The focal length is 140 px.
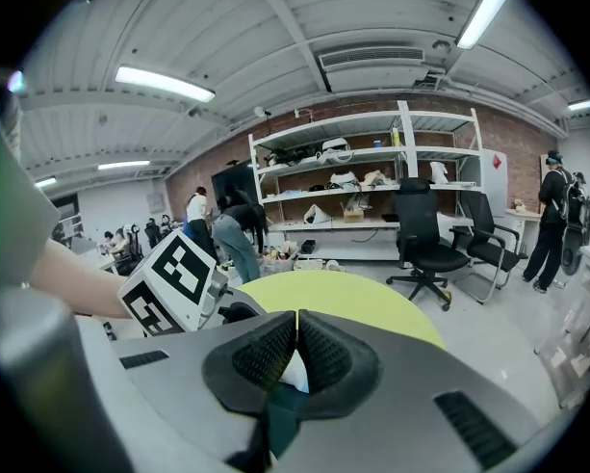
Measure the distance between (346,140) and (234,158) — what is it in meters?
2.287

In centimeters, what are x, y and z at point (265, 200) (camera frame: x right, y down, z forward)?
(-44.0, -52.6, 210.8)

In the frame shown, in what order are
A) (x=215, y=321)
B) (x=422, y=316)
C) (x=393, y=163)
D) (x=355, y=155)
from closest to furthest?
(x=215, y=321)
(x=422, y=316)
(x=355, y=155)
(x=393, y=163)

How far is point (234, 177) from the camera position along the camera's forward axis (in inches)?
96.56

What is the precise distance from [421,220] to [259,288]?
1607 mm

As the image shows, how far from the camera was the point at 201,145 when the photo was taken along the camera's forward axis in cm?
304.0

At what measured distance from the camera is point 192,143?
3067 mm

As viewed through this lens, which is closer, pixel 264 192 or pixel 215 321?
pixel 215 321

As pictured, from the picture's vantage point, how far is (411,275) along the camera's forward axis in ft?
4.803

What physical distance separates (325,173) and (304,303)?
88.22 inches

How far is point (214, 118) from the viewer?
87.88 inches

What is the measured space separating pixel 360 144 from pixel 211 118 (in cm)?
277.4

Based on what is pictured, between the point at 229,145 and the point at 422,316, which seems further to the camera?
the point at 229,145

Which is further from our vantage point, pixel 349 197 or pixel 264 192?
pixel 264 192

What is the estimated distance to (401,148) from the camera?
1.244m

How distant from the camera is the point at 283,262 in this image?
1.806m

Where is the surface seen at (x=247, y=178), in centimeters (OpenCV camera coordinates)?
(-80.9, -99.4, 236.7)

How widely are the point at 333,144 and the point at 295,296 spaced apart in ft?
5.691

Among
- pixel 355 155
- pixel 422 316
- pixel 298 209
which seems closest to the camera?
pixel 422 316

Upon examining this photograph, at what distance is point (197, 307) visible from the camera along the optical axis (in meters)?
0.113

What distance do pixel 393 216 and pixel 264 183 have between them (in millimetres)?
2212

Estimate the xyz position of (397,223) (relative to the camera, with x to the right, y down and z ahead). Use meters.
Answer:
(1.199, -0.165, 1.515)

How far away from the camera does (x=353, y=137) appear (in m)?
1.913
